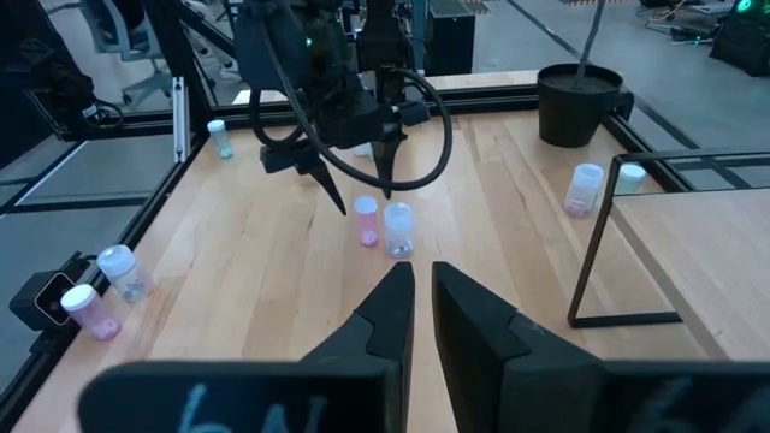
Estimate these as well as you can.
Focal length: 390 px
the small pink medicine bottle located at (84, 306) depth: 36.9 cm
